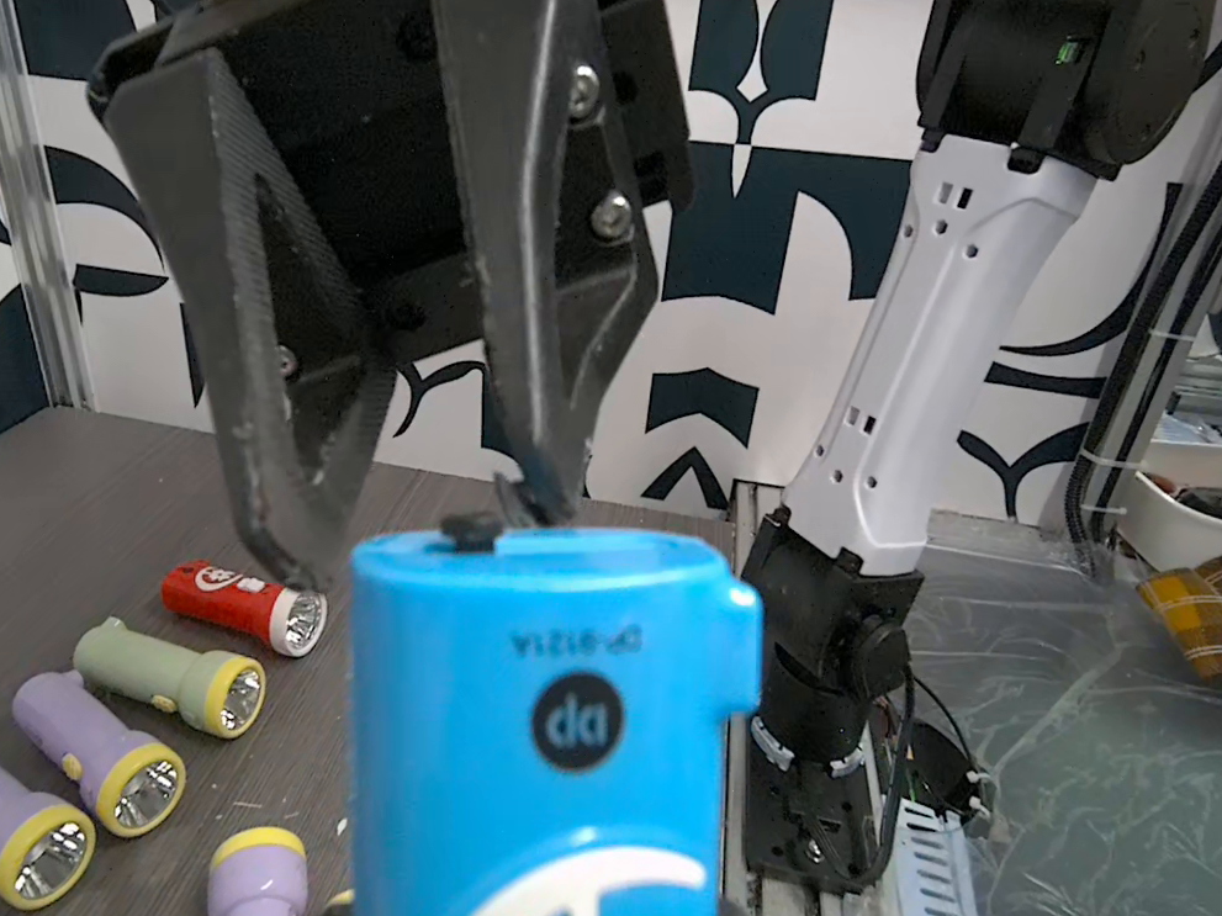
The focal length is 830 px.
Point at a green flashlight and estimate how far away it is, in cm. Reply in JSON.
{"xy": [202, 686], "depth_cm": 49.3}
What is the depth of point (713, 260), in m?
0.721
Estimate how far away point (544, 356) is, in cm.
10.0
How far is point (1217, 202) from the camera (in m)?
0.588
